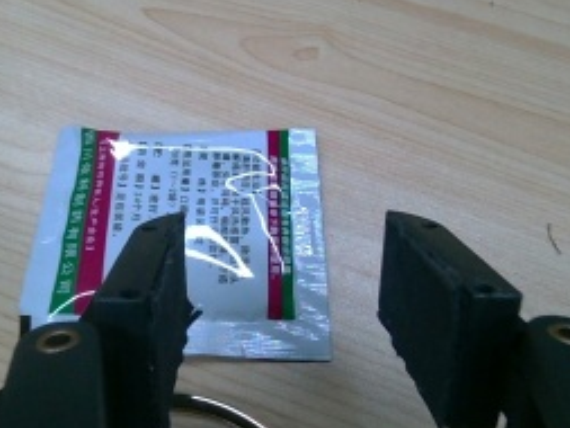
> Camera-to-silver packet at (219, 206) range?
5.6 inches
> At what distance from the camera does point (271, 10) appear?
7.2 inches
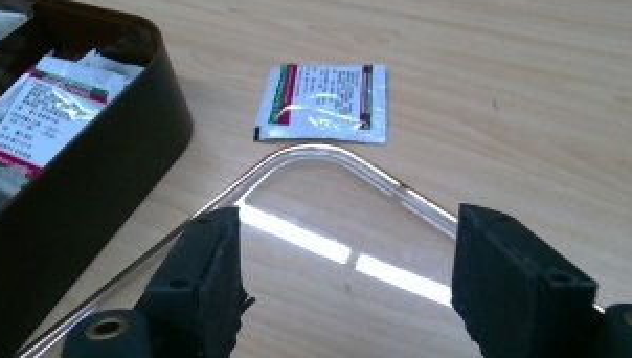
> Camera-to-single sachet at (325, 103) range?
11.9 inches
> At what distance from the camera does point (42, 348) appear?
8.3 inches
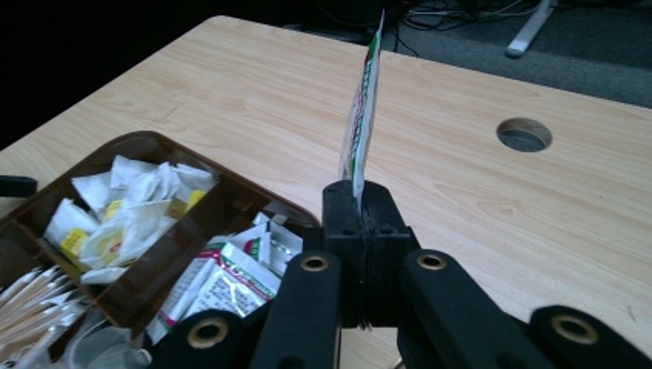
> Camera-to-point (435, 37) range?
64.5 inches
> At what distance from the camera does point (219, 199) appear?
11.0 inches
